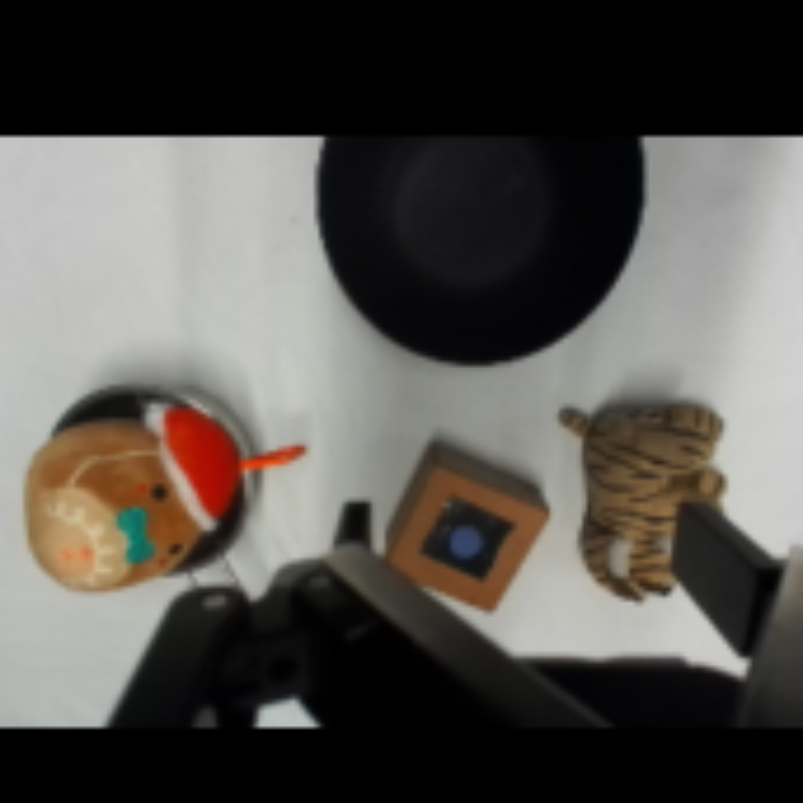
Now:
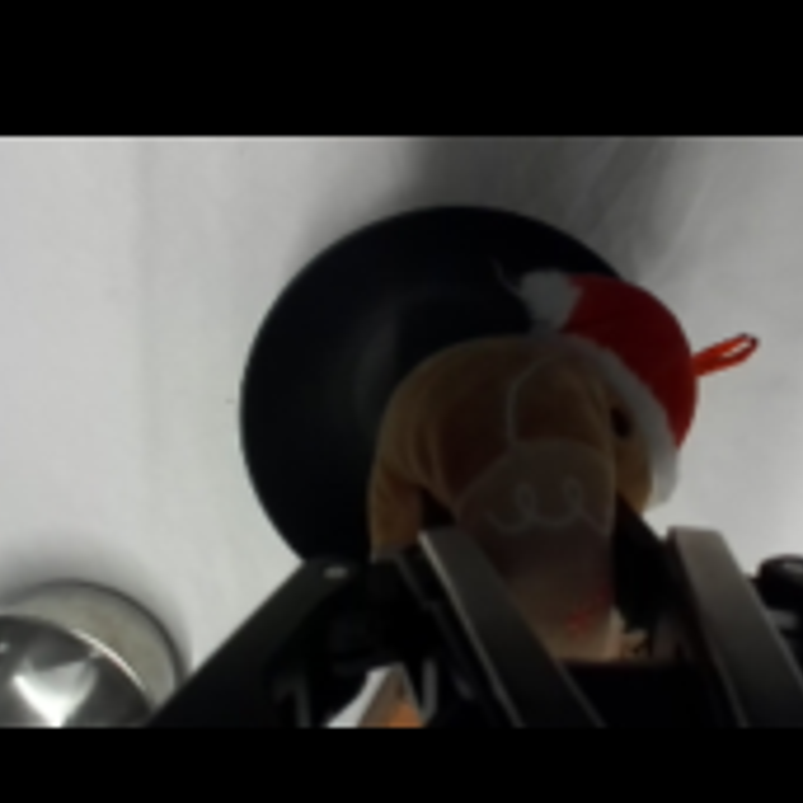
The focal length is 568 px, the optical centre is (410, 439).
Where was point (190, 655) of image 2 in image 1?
[257, 450]
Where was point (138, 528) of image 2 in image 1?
[216, 335]
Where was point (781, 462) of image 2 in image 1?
[735, 260]
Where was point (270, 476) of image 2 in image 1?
[336, 248]
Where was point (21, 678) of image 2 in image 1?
hidden
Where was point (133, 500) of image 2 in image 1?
[213, 310]
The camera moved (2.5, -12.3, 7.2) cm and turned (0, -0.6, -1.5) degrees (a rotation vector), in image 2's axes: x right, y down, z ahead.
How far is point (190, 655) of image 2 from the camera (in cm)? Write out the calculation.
Match in image 1: (257, 450)
Lens distortion: small
With the camera's turn undone = (257, 450) rotated by (0, 0.6, 1.5) degrees = (263, 446)
Disparity in y = 446 - 655 = -209 px
Pixels from centre = 446 - 439 = 7 px
Depth = (focal length · move down - pixels from centre · move ahead) / disparity = (568 · (-12.3) - 7 · 7.2) / (-209) = (-6986.4 - 50.4) / (-209) = -7036.8 / (-209) = 33.7 cm
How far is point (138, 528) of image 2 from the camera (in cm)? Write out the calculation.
Match in image 1: (216, 335)
Lens distortion: small
With the camera's turn undone = (216, 335) rotated by (0, 0.6, 1.5) degrees = (225, 330)
Disparity in y = 330 - 528 = -198 px
Pixels from centre = 330 - 439 = -109 px
Depth = (focal length · move down - pixels from centre · move ahead) / disparity = (568 · (-12.3) - (-109) · 7.2) / (-198) = (-6986.4 - (-784.8)) / (-198) = -6201.6 / (-198) = 31.3 cm
